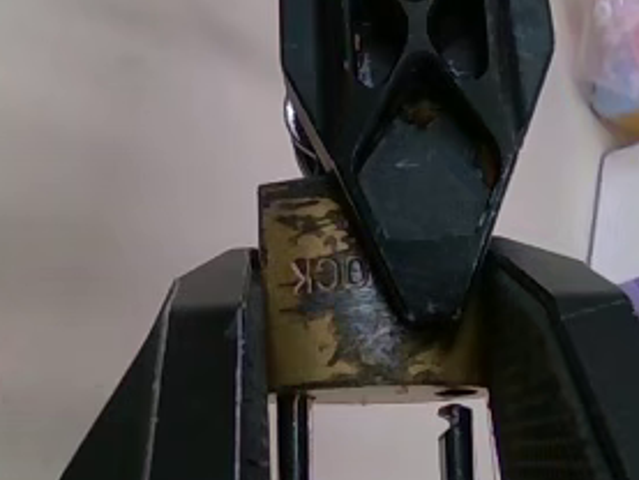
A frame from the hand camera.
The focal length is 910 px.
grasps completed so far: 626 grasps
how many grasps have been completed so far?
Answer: 626 grasps have been completed so far.
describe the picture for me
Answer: it's a close-up of black gripper parts around a scuffed padlock with its shackle open, over a pale surface.
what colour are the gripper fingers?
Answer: black
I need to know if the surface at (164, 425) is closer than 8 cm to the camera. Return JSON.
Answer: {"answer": true}
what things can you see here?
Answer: there's a worn padlock, some black gripper parts, and a few partly visible items along the right edge, all over a pale surface.
